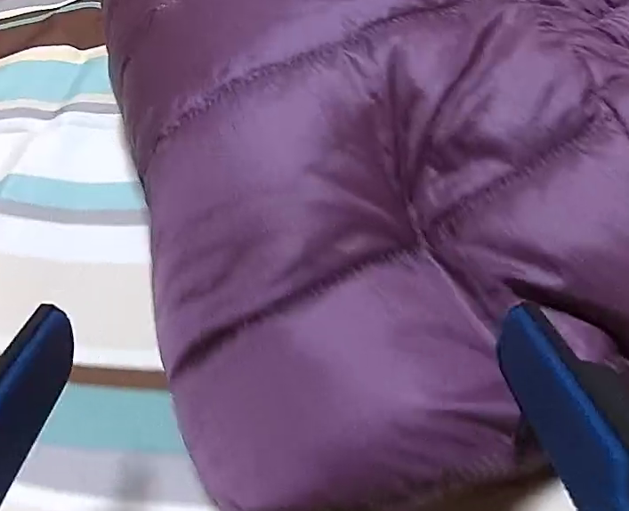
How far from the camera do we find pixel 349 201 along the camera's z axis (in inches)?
5.09

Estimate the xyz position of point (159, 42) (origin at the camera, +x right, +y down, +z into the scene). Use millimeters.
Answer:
(-55, -75, 179)

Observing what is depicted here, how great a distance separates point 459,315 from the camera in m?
0.118

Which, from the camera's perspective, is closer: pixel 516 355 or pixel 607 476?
pixel 607 476

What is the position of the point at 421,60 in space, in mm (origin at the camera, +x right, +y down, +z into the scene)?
(29, -51, 138)

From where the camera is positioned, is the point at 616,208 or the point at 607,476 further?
the point at 616,208

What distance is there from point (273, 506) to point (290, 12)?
0.135 metres

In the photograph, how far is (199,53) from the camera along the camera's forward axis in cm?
16.1

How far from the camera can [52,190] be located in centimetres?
24.0

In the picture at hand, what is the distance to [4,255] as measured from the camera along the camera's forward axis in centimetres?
21.6

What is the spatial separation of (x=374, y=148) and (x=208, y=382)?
0.070m

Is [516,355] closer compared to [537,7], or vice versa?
[516,355]

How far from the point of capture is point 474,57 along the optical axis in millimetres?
137

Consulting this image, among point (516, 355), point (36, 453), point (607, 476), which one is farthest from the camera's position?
point (36, 453)

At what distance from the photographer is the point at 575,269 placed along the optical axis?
0.386 feet

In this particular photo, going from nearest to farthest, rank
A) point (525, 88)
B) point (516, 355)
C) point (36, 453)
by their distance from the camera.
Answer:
point (516, 355)
point (525, 88)
point (36, 453)

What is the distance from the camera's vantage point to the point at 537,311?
0.340ft

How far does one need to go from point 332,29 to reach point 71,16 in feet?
0.911

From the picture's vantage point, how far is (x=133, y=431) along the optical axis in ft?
0.563

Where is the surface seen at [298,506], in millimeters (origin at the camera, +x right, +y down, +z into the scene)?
(-3, 55, 111)

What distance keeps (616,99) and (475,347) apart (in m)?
0.077

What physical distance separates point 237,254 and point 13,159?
0.191 m

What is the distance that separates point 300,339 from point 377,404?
23mm
